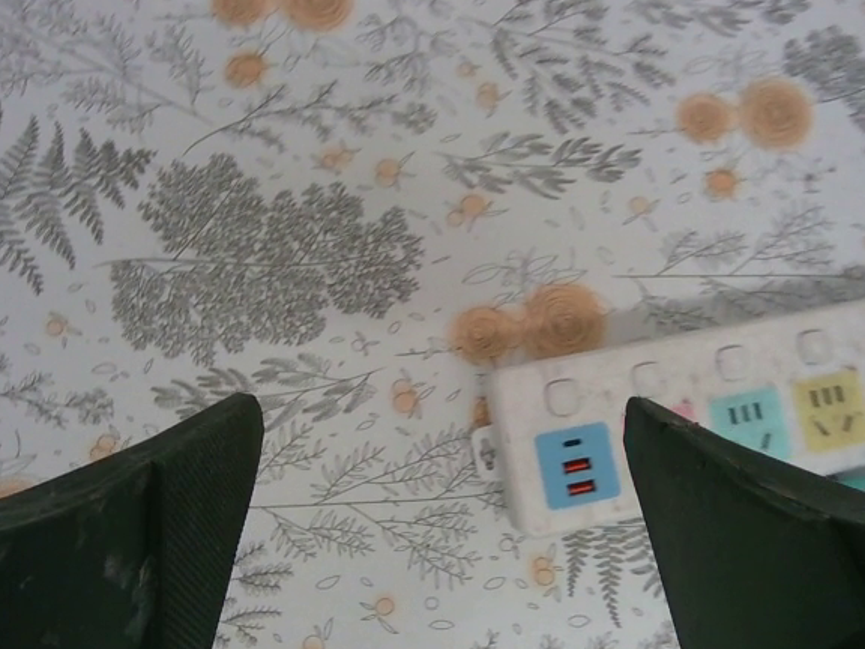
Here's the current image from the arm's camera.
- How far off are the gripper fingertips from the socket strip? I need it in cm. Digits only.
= 22.1
